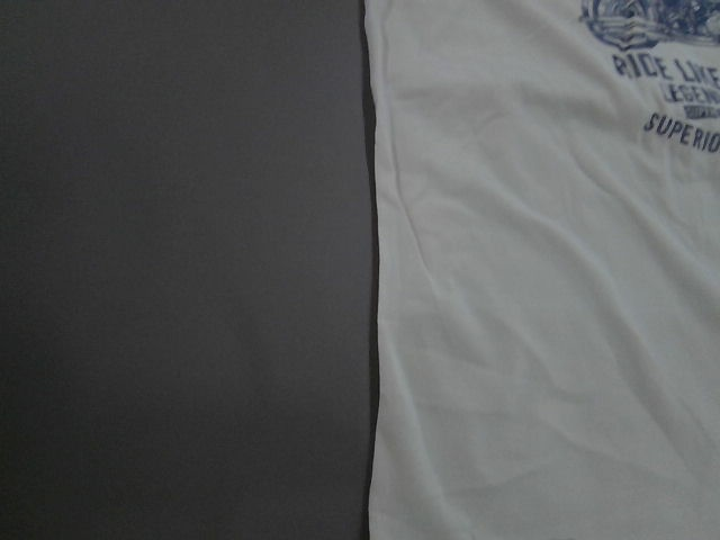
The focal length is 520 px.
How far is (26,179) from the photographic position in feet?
0.706

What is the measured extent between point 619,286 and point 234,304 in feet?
0.591

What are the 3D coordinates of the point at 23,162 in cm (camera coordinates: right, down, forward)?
(-14.0, -4.6, 21.7)

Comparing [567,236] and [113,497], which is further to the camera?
[567,236]

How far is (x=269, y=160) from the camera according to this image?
23.6 centimetres

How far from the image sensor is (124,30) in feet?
0.780

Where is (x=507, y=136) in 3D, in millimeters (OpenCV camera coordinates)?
(72, -67, 257)

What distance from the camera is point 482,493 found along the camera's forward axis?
218 millimetres

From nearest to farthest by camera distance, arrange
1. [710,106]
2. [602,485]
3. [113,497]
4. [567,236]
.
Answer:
[113,497], [602,485], [567,236], [710,106]

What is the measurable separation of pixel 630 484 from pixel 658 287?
0.093m

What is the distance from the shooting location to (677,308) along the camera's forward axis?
25.1cm

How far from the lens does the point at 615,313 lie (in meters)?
0.248

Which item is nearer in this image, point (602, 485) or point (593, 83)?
point (602, 485)

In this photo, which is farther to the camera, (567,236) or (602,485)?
(567,236)

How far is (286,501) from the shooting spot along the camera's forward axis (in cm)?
20.5

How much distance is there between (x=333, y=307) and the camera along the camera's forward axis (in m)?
0.226

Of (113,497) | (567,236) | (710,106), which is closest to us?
(113,497)

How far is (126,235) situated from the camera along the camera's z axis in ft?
0.712

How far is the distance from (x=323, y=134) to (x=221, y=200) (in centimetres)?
5.7

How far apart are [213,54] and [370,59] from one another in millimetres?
75

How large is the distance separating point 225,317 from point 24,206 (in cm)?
9.3

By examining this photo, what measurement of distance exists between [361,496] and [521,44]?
0.230 meters

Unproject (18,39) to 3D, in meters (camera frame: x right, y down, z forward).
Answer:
(-0.149, -0.102, 0.227)
